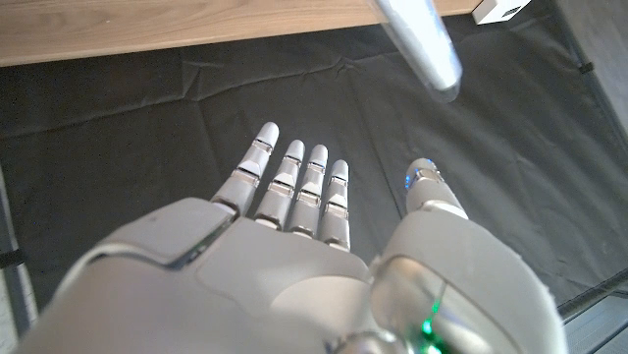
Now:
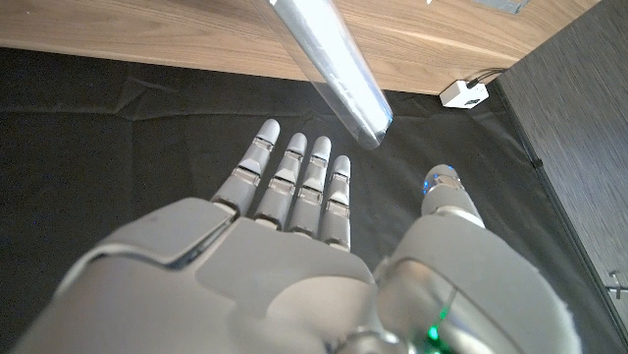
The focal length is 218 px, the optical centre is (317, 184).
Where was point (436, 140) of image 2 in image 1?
[470, 64]
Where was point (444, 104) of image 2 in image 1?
[479, 22]
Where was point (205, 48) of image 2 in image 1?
[243, 18]
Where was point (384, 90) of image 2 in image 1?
hidden
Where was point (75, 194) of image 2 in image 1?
[176, 167]
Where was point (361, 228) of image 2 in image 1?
[403, 162]
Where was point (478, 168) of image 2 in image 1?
[517, 86]
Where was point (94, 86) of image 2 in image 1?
[161, 76]
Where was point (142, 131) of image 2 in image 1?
[208, 108]
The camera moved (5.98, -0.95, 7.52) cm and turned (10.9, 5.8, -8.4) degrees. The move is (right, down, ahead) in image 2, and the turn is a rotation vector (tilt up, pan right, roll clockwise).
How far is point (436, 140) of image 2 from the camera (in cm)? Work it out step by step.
In image 1: (470, 64)
Lens distortion: small, but non-square pixels can throw off triangulation
Depth ≈ 70.0 cm
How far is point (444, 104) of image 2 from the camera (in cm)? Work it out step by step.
In image 1: (479, 22)
Lens distortion: small, but non-square pixels can throw off triangulation
Depth ≈ 75.8 cm
